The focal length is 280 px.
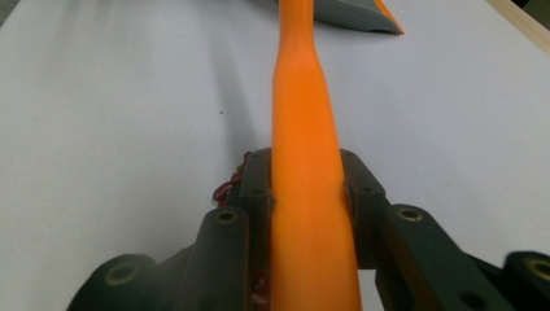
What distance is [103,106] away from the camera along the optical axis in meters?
0.180

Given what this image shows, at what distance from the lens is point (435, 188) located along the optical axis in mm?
174

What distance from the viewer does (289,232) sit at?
7.3 centimetres

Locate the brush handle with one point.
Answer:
(305, 130)

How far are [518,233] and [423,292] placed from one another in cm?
16.3

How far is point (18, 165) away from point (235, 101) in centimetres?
12.7

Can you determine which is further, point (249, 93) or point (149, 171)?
point (249, 93)

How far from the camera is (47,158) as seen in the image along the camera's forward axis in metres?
0.155

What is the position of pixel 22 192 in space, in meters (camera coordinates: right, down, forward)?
(-0.128, 0.019, 0.142)

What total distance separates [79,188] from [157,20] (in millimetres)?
167

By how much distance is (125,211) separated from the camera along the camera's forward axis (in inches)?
5.59

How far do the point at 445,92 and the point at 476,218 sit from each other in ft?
0.376

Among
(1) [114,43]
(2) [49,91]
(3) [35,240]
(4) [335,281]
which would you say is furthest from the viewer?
(1) [114,43]

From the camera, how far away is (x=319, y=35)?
10.28 inches

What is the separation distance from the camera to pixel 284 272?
6.9cm

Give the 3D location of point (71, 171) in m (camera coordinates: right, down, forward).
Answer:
(-0.110, 0.009, 0.152)

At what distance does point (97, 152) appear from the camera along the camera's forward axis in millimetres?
160

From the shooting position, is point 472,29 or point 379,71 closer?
point 379,71
